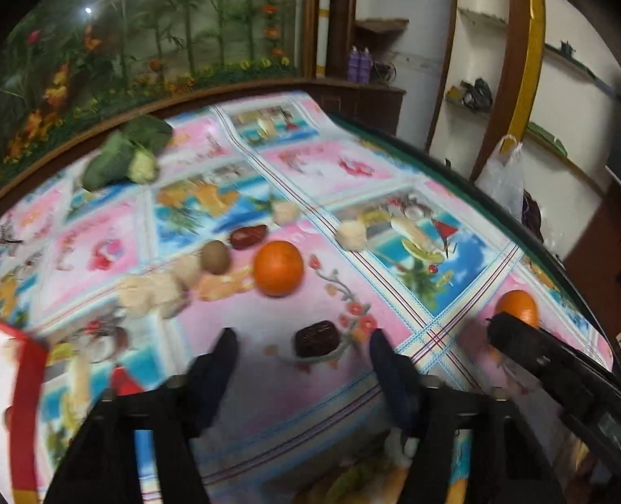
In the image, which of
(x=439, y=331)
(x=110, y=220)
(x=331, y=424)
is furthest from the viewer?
(x=110, y=220)

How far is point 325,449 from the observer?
9.0 cm

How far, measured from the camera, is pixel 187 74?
789 millimetres

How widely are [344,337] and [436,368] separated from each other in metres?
0.058

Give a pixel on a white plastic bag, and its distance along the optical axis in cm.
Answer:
[504, 174], 65.5 cm

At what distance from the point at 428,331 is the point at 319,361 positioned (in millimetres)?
71

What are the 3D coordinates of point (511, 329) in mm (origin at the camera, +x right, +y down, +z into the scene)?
(93, 34, 84)

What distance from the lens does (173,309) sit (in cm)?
12.8

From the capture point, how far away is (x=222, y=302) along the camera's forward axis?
0.144 m

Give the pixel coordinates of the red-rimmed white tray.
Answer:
(23, 394)

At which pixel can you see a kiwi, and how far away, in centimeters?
(215, 256), 14.8 centimeters

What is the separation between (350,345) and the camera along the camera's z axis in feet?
0.427

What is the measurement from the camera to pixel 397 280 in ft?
0.539

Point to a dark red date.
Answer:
(317, 338)

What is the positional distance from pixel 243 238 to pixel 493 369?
19.1cm

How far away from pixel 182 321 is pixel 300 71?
1.296 m

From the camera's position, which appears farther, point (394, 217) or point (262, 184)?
point (262, 184)

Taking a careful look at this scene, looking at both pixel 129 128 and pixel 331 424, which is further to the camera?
pixel 129 128

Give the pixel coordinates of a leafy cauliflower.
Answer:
[125,156]

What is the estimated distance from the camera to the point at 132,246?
0.565ft

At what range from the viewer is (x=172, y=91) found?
785mm

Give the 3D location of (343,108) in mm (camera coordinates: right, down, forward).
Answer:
(171, -739, 1132)
